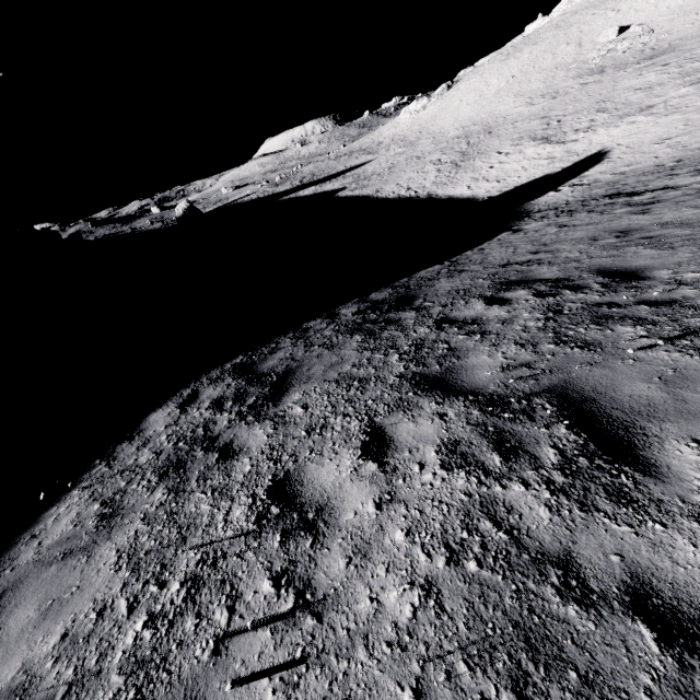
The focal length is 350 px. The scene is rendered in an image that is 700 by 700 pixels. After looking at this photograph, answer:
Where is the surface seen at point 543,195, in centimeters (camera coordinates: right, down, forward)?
(1263, -1013, 2291)

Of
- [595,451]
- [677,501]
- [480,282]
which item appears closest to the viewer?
[677,501]

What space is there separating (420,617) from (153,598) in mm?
2186

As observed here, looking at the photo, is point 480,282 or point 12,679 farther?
point 480,282

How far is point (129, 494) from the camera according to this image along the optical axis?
4.20 metres

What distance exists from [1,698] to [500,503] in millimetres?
3828

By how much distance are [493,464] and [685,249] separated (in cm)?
607

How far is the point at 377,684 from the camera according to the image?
1889mm

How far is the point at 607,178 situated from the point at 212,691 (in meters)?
26.3

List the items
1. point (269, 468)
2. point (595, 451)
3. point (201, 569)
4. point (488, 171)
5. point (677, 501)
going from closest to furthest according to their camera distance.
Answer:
1. point (677, 501)
2. point (595, 451)
3. point (201, 569)
4. point (269, 468)
5. point (488, 171)

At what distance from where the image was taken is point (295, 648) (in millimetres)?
2174

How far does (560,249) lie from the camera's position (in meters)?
8.91

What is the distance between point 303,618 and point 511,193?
3013 cm

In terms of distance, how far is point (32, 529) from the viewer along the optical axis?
164 inches

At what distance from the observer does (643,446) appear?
2.61m

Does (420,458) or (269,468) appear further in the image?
(269,468)

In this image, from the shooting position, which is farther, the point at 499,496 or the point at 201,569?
the point at 201,569

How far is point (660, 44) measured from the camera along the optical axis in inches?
1577

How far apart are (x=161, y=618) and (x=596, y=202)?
1910 centimetres

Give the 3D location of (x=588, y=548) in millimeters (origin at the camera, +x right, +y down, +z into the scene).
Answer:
(1476, 1226, 2162)

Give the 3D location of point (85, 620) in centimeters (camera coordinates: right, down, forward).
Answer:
(-215, 220, 285)

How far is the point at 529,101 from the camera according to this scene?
47500mm

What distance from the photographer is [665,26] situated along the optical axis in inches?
1655
